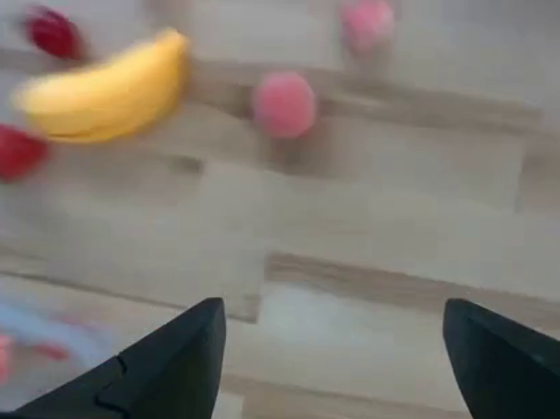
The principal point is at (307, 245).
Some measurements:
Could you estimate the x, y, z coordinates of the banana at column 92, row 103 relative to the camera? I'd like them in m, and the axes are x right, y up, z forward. (-0.107, 0.070, 0.222)
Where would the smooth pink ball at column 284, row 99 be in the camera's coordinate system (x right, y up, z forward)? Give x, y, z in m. (-0.010, 0.071, 0.220)
